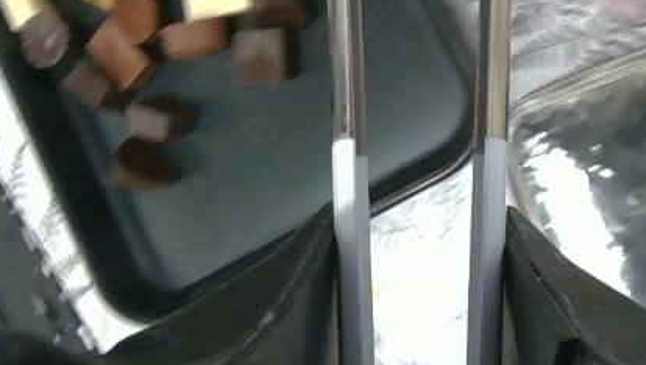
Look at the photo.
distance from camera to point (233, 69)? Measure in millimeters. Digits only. 375
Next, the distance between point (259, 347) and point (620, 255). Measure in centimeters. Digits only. 26.6
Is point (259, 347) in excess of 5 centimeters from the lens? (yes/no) yes
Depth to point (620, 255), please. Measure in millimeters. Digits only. 298
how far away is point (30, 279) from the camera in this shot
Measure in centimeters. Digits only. 44.4
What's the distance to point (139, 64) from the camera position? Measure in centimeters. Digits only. 38.0
